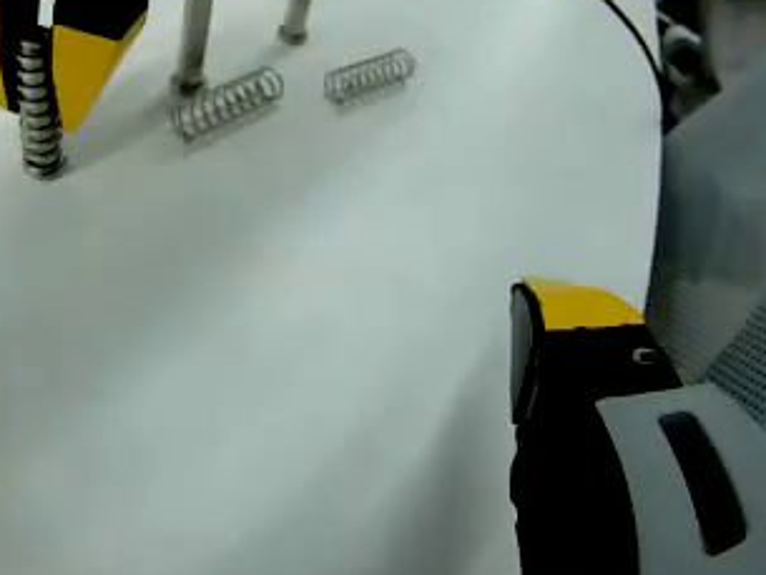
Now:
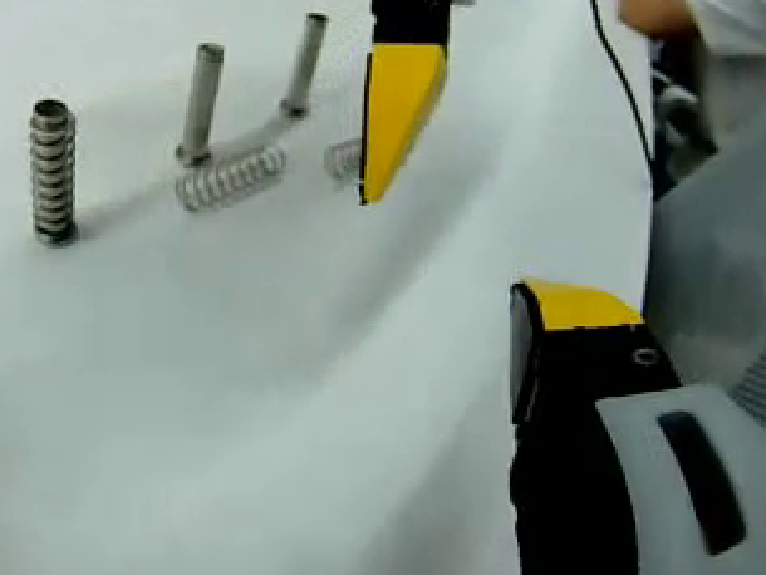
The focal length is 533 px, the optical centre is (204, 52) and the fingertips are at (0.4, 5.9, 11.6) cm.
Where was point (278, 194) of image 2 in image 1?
[276, 121]
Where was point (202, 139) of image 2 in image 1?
[195, 65]
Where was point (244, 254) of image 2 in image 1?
[242, 184]
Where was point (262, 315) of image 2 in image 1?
[262, 248]
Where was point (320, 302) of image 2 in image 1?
[321, 236]
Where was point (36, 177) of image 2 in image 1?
[22, 107]
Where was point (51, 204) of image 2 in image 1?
[39, 135]
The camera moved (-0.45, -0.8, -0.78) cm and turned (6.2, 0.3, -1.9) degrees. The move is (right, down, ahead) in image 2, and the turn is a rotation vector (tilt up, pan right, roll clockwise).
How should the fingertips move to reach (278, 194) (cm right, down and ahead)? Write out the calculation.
Same point in image 1: (276, 121)
Lens distortion: too large to triangulate
Estimated depth ≈ 23.6 cm
Right of the camera ≈ 3.4 cm
Down from the camera ≈ 6.5 cm
From the fingertips = (right, down, depth) - fingertips = (3.4, 6.5, 23.6) - (0.4, 5.9, 11.6) = (3.0, 0.6, 12.0) cm
Between the fingers? no
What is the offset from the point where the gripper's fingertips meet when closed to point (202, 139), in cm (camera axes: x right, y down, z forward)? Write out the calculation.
Same point in image 1: (195, 65)
Lens distortion: too large to triangulate
Estimated depth ≈ 24.0 cm
Right of the camera = (x - centre x) × depth / focal length = (202 - 204) × 24.0 / 533 = -0.1 cm
Down from the camera = (y - centre y) × depth / focal length = (139 - 52) × 24.0 / 533 = 3.9 cm
From the fingertips = (right, down, depth) - fingertips = (-0.1, 3.9, 24.0) - (0.4, 5.9, 11.6) = (-0.5, -2.0, 12.4) cm
Between the fingers? no
